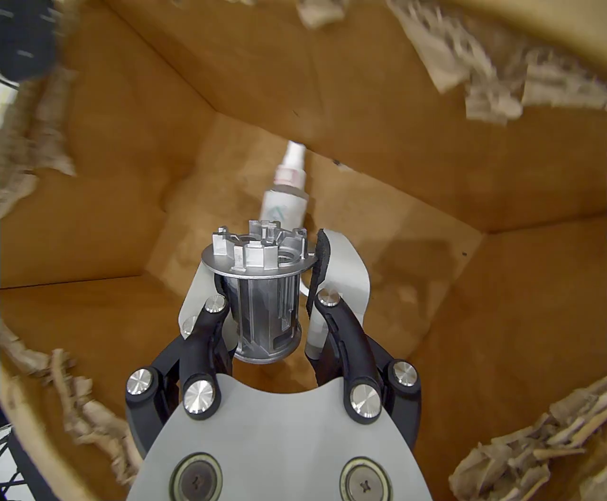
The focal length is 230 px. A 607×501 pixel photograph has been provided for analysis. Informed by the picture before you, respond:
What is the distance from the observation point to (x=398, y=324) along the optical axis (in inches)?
7.60

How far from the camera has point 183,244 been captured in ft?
0.860

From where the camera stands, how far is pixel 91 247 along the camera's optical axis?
0.674ft

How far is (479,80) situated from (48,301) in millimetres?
291

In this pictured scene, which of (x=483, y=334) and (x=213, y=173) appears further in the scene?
(x=213, y=173)

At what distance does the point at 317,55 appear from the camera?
9.4 cm

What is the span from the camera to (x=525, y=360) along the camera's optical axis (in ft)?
0.258

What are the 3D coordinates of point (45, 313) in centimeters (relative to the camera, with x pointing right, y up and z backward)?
(-18.4, -5.3, -16.0)

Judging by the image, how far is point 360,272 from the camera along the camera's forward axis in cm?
8.6

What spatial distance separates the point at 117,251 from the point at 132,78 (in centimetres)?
16.0

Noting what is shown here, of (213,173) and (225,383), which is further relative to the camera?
(213,173)

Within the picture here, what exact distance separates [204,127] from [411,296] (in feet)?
0.886

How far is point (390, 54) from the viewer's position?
0.243 feet

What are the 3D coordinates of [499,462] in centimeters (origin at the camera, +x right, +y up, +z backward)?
(6.6, -6.9, -6.0)

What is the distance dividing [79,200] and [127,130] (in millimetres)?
68

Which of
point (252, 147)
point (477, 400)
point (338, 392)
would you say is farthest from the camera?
point (252, 147)

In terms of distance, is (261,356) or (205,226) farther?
(205,226)

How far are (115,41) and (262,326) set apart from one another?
212 millimetres

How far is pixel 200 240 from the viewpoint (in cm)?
25.6

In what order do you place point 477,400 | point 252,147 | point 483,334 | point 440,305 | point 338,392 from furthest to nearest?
point 252,147
point 440,305
point 483,334
point 477,400
point 338,392

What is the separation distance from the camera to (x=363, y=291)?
0.275ft

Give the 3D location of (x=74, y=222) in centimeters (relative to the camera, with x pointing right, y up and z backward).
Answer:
(-17.8, 1.7, -18.1)

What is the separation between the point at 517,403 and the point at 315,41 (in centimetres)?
15.6
